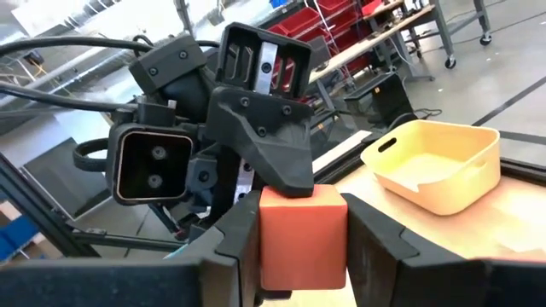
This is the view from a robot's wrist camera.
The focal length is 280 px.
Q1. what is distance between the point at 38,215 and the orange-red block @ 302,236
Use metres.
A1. It comes to 0.640 metres.

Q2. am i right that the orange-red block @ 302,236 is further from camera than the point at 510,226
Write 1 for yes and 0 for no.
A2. 0

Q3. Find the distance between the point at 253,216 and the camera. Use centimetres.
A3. Its depth is about 8.3 centimetres.

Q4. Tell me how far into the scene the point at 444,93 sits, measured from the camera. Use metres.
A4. Around 2.693 metres.

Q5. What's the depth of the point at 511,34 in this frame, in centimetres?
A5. Depth: 303.5 centimetres.

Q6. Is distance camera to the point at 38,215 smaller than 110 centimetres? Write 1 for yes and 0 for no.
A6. 1

